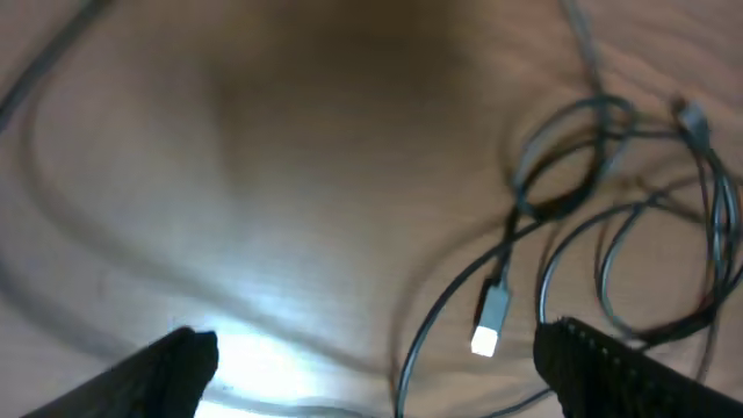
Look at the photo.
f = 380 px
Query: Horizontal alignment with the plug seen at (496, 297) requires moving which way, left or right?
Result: From what I can see, right.
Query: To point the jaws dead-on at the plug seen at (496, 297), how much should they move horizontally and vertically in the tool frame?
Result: Go 73 mm to the right and 74 mm down.
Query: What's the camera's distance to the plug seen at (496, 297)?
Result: I'd estimate 225 mm.
